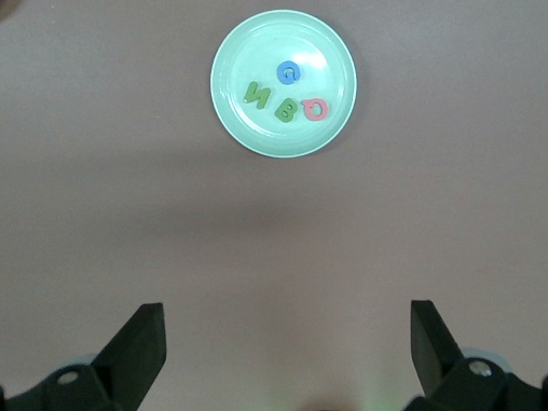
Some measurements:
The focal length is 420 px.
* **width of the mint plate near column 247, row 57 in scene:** 20 cm
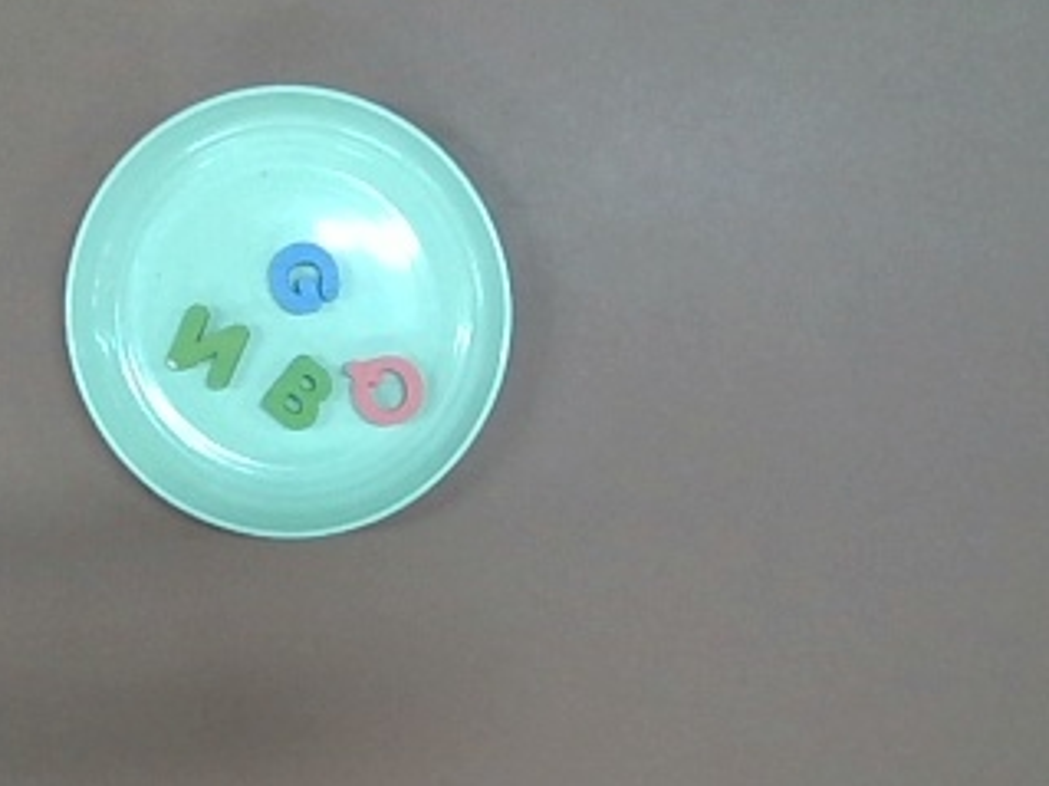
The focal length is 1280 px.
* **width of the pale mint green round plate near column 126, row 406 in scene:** 20 cm
